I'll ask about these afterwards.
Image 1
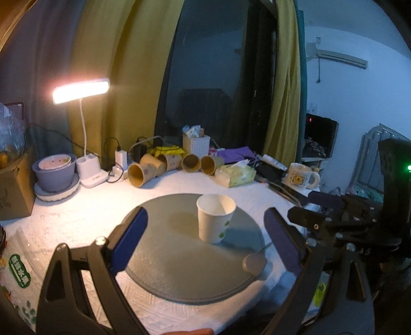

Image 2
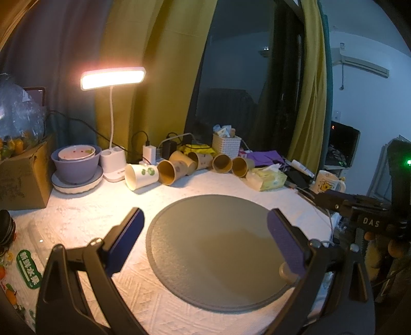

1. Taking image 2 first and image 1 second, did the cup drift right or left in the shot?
Right
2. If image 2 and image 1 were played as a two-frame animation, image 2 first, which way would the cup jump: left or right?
Right
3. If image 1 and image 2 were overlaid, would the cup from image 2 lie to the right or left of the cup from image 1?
Left
